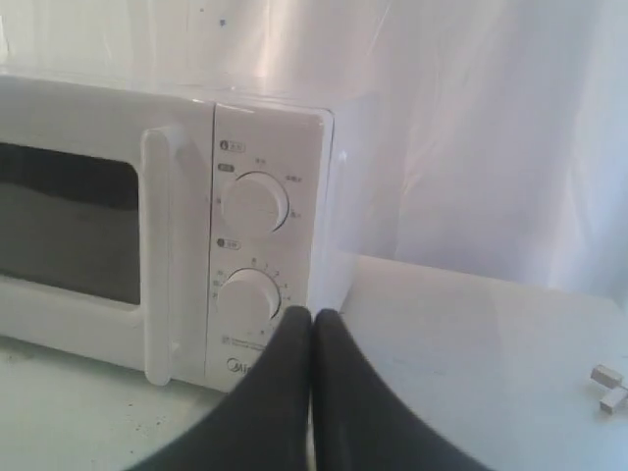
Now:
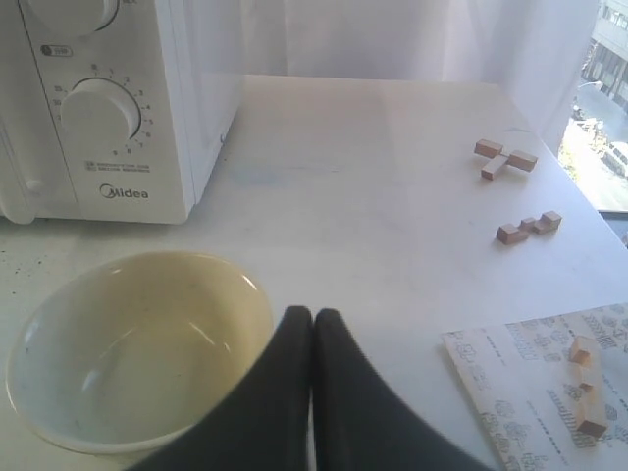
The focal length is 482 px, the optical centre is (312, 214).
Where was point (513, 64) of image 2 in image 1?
out of view
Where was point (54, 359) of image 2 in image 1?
out of view
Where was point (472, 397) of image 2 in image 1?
out of view
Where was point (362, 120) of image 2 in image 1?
[471, 318]
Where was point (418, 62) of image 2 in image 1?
[529, 265]
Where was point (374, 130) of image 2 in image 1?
[484, 332]
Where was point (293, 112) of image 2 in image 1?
[401, 299]
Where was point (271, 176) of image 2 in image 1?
[378, 366]
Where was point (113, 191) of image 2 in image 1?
[237, 366]
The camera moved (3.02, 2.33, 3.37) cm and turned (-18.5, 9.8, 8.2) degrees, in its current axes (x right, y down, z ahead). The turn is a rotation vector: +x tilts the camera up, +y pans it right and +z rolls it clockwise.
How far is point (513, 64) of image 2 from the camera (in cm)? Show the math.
Match in image 1: out of view, so can't triangulate
Estimated depth: about 72.0 cm
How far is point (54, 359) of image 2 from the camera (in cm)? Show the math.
Match in image 1: out of view, so can't triangulate
Estimated depth: about 25.5 cm
